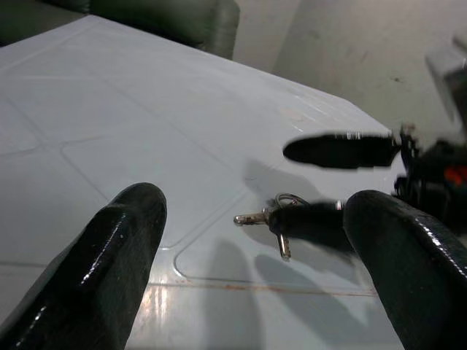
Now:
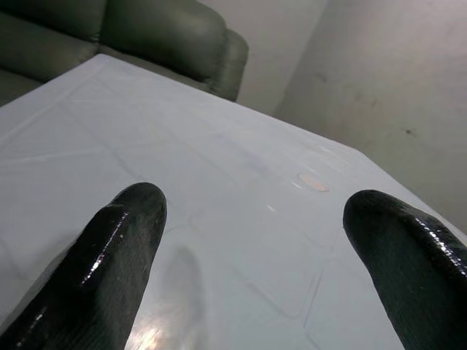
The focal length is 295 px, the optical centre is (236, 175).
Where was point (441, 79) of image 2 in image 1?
[428, 23]
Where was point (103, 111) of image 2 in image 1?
[95, 55]
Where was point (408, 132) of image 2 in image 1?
[396, 80]
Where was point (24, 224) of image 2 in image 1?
[33, 112]
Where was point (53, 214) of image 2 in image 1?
[55, 109]
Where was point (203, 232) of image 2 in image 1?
[179, 131]
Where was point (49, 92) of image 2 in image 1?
[45, 39]
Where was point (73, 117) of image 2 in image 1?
[67, 56]
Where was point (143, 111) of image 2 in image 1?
[131, 57]
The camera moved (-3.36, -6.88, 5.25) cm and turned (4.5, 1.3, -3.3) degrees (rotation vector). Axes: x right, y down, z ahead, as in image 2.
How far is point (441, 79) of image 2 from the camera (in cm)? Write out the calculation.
Match in image 1: (428, 23)
Lens distortion: small
Corrected for the turn = (428, 23) rotated by (-4.5, -1.3, 3.3) degrees = (420, 64)
Disparity in x = 420 − 441 = -21 px
Pixels from centre = 420 − 236 = 184 px
Depth = (focal length × move right − pixels from centre × move ahead) ÷ disparity = (295 × (-3.36) − 184 × 5.25) ÷ (-21) = (-991.2 − 966) ÷ (-21) = -1957.2 ÷ (-21) = 93.2 cm
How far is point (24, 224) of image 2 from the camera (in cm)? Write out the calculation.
Match in image 1: (33, 112)
Lens distortion: small
Corrected for the turn = (33, 112) rotated by (-4.5, -1.3, 3.3) degrees = (30, 123)
Disparity in y = 123 − 224 = -101 px
Pixels from centre = 123 − 175 = -52 px
Depth = (focal length × move down − pixels from centre × move ahead) ÷ disparity = (295 × (-6.88) − (-52) × 5.25) ÷ (-101) = (-2029.6 − (-273)) ÷ (-101) = -1756.6 ÷ (-101) = 17.4 cm
